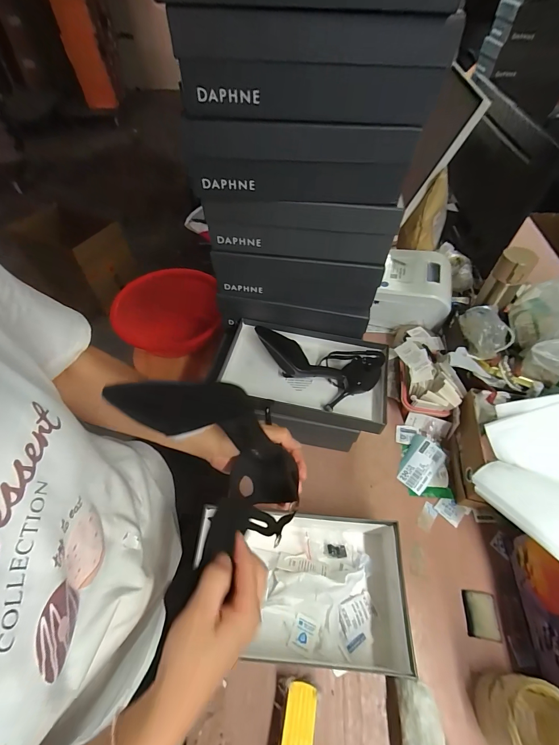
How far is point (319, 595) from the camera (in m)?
0.44
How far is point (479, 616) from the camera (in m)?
0.49
